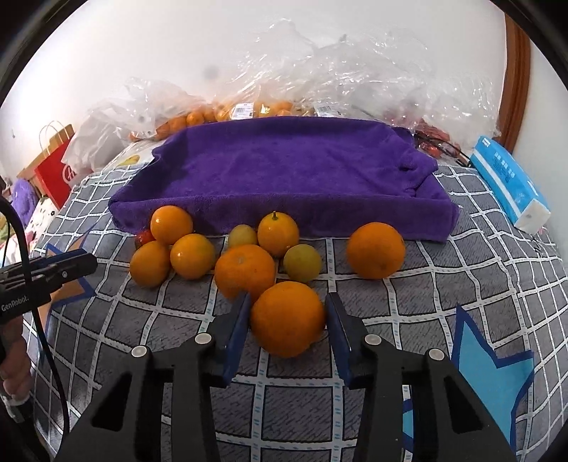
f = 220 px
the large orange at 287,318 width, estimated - 36 millimetres
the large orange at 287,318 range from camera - 90 millimetres
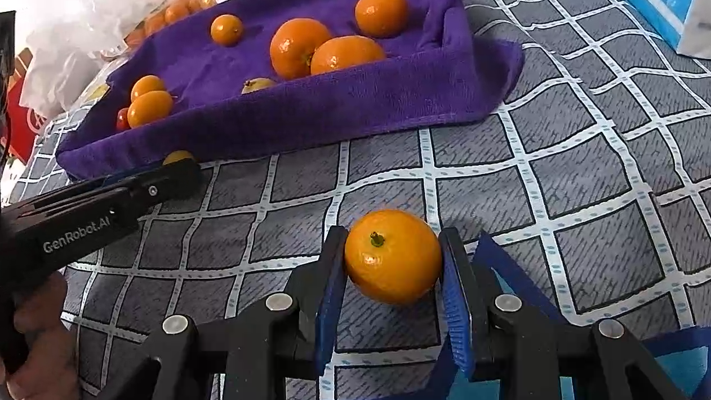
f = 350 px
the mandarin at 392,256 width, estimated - 29 millimetres
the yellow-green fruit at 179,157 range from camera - 178 millimetres
